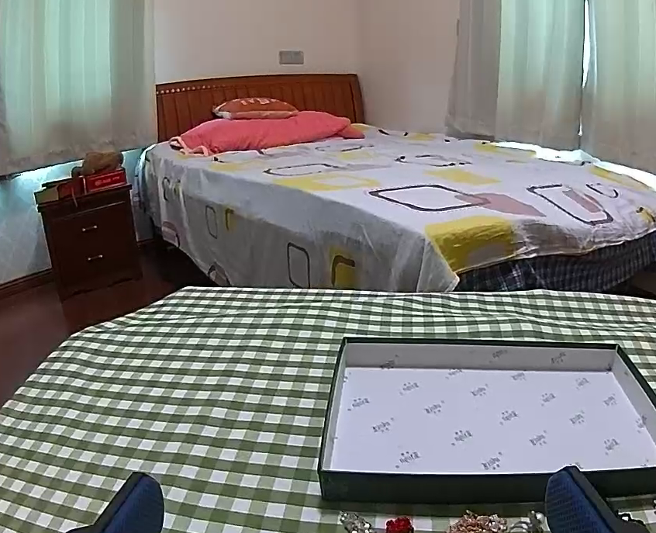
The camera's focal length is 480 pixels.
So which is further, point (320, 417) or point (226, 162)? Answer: point (226, 162)
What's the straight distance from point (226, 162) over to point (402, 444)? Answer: about 1.56 meters
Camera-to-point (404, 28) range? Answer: about 2.64 meters
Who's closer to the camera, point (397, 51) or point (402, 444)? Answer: point (402, 444)
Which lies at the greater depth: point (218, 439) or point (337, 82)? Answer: point (337, 82)
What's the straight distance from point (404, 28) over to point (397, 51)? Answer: about 0.16 meters
